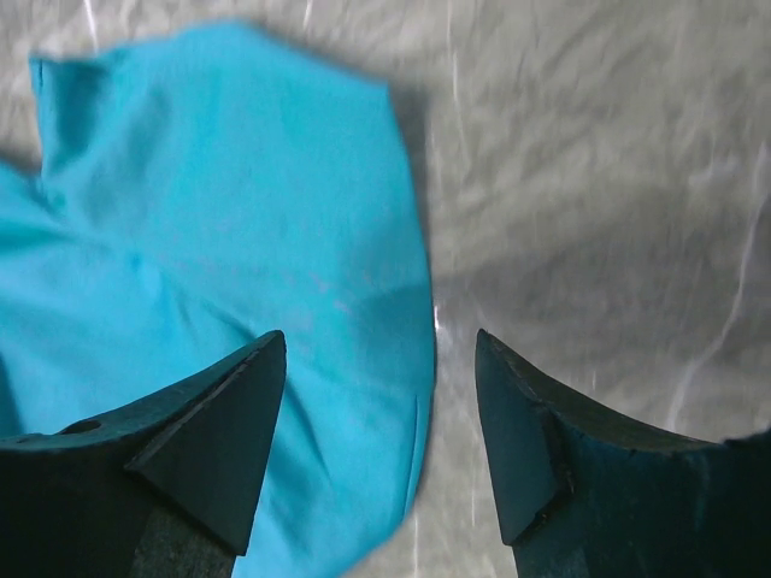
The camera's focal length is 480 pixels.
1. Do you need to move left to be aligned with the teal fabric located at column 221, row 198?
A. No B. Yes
B. Yes
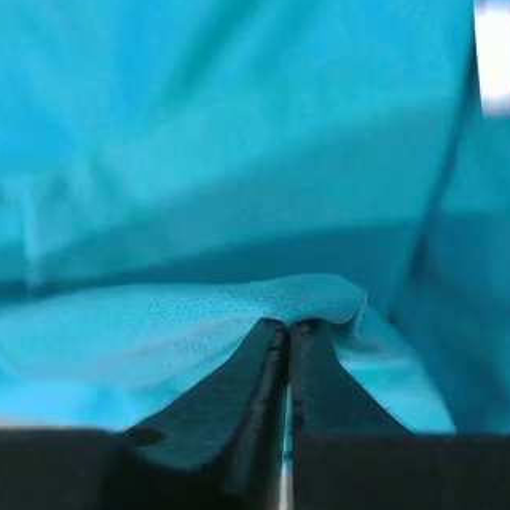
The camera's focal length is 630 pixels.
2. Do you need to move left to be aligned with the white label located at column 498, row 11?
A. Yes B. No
B. No
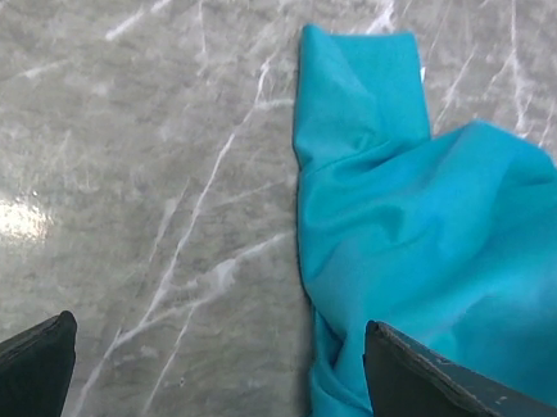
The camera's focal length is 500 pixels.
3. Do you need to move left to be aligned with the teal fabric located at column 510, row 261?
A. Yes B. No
B. No
